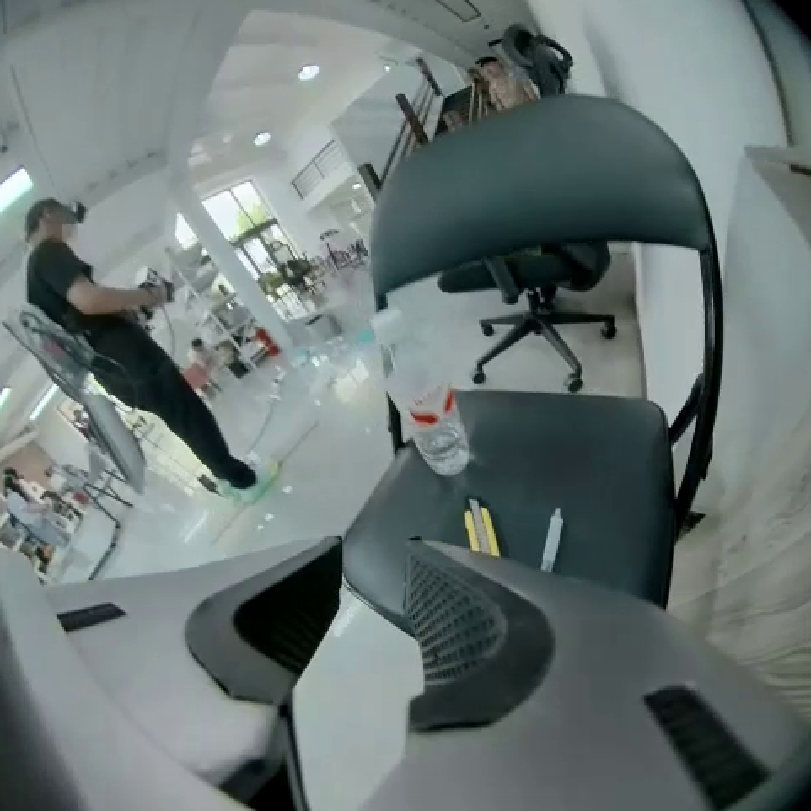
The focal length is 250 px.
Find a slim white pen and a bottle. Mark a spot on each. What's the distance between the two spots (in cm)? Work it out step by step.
Slim white pen: at (555, 520), depth ≈ 23.3 cm
Bottle: at (425, 400), depth ≈ 26.3 cm
Gap in the image plane ≈ 19.5 cm
Depth gap = 26.3 − 23.3 = 3.0 cm
Straight-line distance = √(gap in the image plane² + depth gap²) = √(19.5² + 3.0²) = 19.7 cm
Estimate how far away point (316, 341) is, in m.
2.532
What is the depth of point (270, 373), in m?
2.715
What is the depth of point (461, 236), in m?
0.281
